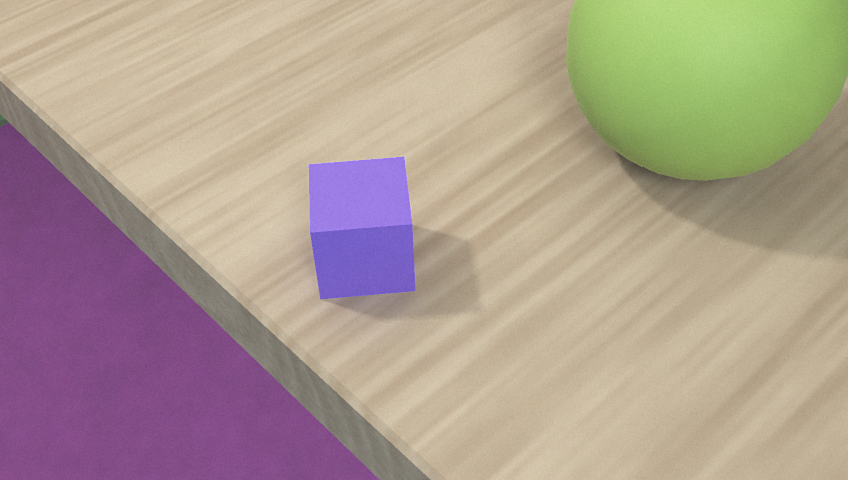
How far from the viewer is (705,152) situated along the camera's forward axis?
0.27m

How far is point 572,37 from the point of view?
28.9 centimetres

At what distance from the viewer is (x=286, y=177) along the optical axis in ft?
1.03

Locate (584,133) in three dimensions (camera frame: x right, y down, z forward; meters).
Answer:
(0.052, -0.035, 0.326)

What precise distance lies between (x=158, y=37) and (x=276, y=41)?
0.04 metres

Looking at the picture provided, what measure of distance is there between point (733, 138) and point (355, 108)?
0.13 metres

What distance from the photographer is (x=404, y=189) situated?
0.27 meters

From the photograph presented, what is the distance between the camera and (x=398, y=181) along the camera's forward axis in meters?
0.27

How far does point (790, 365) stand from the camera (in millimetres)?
260

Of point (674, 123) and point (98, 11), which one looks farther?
point (98, 11)

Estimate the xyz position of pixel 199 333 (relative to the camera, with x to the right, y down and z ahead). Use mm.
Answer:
(-302, 126, 1352)

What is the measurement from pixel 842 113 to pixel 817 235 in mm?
60

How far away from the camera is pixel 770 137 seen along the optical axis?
10.63 inches

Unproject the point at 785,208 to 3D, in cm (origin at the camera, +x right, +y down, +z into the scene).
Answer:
(10.8, -0.9, 30.0)

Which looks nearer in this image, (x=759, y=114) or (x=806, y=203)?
(x=759, y=114)

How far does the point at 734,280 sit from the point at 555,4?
14.4cm

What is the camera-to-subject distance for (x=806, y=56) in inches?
10.24

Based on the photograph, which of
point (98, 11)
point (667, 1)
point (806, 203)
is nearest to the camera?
point (667, 1)

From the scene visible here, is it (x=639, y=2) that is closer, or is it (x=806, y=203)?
(x=639, y=2)

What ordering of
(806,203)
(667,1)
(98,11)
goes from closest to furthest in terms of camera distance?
(667,1) → (806,203) → (98,11)

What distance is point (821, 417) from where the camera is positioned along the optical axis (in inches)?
9.80

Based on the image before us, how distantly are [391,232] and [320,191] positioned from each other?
0.078 feet
